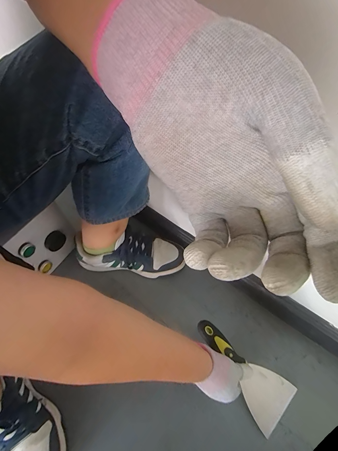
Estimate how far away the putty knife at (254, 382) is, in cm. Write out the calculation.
Edge pixels: (199, 322), (270, 436)
Physical span across the view: about 24.2 cm
Apparent span = sqrt((270 - 199)^2 + (436 - 322)^2) = 134 px
Focal length: about 250 px
Distance = focal length * physical span / apparent span = 250 * 24.2 / 134 = 45.1 cm
